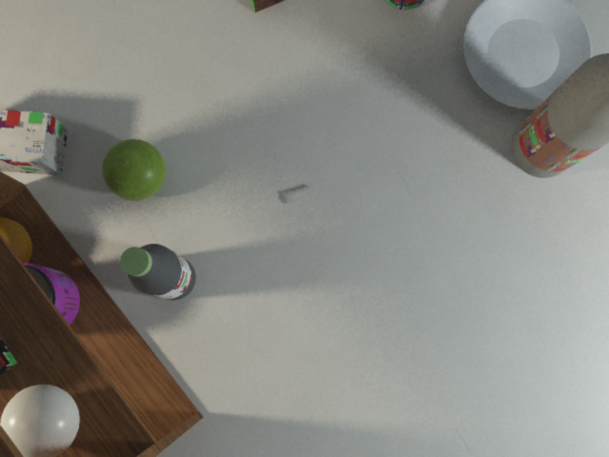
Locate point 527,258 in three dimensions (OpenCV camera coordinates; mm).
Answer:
(305, 41, 990)

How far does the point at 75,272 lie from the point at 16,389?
1.006 feet

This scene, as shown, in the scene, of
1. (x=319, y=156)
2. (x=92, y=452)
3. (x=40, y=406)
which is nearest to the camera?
(x=40, y=406)

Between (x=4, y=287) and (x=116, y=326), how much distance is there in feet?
0.912

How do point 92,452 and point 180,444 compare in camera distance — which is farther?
point 180,444

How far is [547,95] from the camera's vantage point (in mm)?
1008

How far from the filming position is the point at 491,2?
102.1cm

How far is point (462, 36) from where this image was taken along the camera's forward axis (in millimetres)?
1037

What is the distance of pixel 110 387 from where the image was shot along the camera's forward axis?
0.689m

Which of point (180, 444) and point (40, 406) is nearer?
point (40, 406)

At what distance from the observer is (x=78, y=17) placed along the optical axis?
1.041 metres

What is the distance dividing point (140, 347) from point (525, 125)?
0.587 m

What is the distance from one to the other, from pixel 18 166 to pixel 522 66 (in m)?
0.708

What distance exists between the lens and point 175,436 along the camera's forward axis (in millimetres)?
761

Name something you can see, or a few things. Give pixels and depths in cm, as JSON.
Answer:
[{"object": "plate", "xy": [525, 49], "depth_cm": 103.0}]

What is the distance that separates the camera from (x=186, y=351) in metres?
0.972

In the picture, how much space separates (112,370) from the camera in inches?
37.77

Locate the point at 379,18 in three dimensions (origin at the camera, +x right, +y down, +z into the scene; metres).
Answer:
(0.107, -0.301, 1.041)
